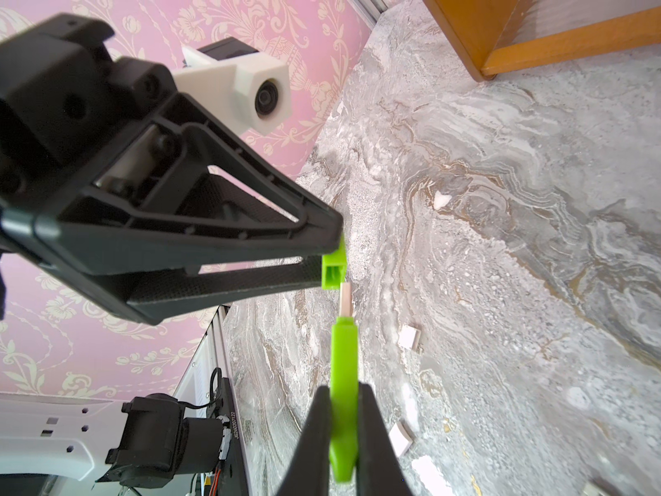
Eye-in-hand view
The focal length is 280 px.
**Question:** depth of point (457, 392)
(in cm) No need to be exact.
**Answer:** Roughly 20 cm from the viewpoint.

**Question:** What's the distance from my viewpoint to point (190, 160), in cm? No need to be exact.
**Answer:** The depth is 11 cm.

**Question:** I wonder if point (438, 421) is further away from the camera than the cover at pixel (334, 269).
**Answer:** yes

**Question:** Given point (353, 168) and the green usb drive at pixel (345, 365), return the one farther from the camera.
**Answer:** I think point (353, 168).

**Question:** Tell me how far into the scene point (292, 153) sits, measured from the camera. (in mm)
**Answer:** The camera is 640 mm from point (292, 153).

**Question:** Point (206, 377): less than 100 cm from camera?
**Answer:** yes

